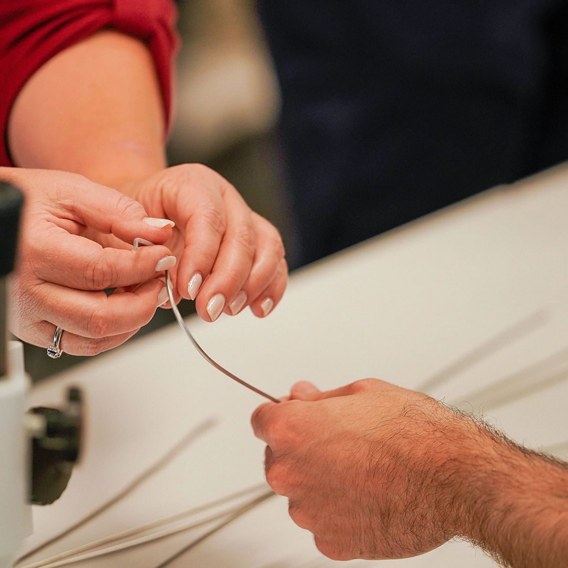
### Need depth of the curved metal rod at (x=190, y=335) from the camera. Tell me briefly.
Measured from the camera, the curved metal rod at (x=190, y=335) is 54.4 cm away.

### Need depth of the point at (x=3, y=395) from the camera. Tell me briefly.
Measured from the camera, the point at (x=3, y=395) is 39.2 cm away.

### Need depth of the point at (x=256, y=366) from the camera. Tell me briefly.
Measured from the camera, the point at (x=256, y=366) is 73.8 cm away.

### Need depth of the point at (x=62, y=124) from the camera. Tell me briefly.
Measured from the camera, the point at (x=62, y=124) is 66.9 cm away.

